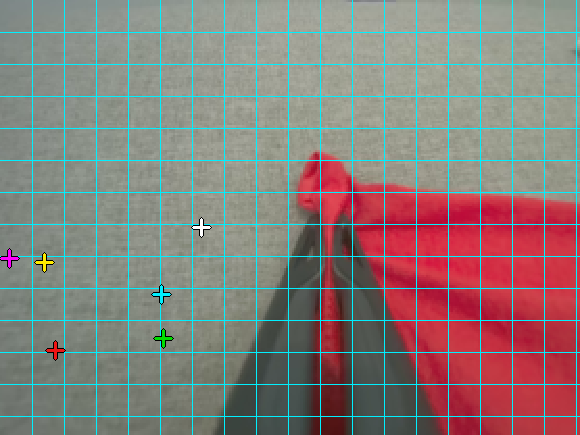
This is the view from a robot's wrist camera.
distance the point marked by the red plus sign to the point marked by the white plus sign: 5 cm
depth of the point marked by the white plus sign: 9 cm
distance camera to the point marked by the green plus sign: 8 cm
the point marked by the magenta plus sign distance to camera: 9 cm
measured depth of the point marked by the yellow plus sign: 9 cm
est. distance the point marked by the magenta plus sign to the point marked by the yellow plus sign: 1 cm
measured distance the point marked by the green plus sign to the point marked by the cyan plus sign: 1 cm
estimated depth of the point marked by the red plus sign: 8 cm
